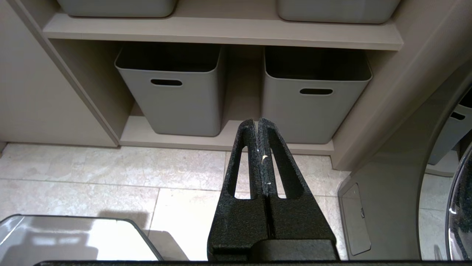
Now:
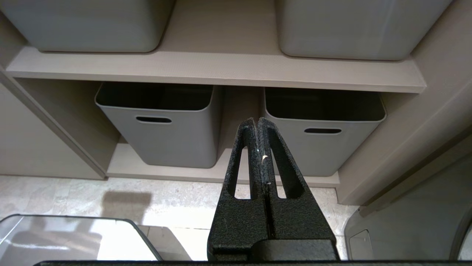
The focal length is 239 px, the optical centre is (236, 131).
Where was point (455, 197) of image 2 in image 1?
[424, 131]
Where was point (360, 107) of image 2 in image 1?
[351, 74]
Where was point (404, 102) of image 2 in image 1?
[386, 61]
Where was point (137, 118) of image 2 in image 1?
[151, 81]
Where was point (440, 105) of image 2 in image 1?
[414, 57]
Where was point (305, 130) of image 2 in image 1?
[300, 91]
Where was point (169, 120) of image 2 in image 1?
[180, 83]
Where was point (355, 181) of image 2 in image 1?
[347, 145]
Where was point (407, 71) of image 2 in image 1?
[387, 32]
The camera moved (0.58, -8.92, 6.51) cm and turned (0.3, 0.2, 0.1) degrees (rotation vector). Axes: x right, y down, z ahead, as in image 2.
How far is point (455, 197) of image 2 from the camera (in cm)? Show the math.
Match in image 1: (424, 131)
Lens distortion: small
Without the rotation = (424, 131) rotated by (-0.3, -0.2, -0.1) degrees = (423, 132)
Parallax in y = 132 - 197 = -65 px
Pixels from centre = 132 - 131 = 1 px
Depth = (focal length × move down - pixels from centre × move ahead) / parallax = (239 × (-8.92) - 1 × 6.51) / (-65) = (-2131.88 - 6.51) / (-65) = -2138.39 / (-65) = 32.9 cm
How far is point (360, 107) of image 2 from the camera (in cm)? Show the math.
Match in image 1: (351, 74)
Lens distortion: small
Without the rotation = (351, 74) rotated by (-0.3, -0.2, -0.1) degrees = (350, 75)
Parallax in y = 75 - 107 = -32 px
Pixels from centre = 75 - 131 = -56 px
Depth = (focal length × move down - pixels from centre × move ahead) / parallax = (239 × (-8.92) - (-56) × 6.51) / (-32) = (-2131.88 - (-364.56)) / (-32) = -1767.32 / (-32) = 55.2 cm
